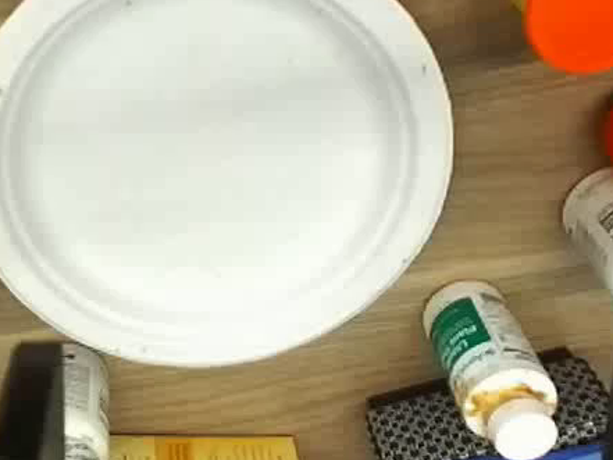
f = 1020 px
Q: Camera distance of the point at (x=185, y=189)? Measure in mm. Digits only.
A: 479
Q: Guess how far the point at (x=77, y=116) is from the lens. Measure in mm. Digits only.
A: 449
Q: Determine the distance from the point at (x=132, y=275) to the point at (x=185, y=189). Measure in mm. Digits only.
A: 53
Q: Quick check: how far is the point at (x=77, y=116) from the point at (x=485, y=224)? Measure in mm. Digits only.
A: 206
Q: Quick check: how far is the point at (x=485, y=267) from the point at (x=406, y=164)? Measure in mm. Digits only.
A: 84
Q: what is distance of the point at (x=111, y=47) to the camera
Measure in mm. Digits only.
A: 436
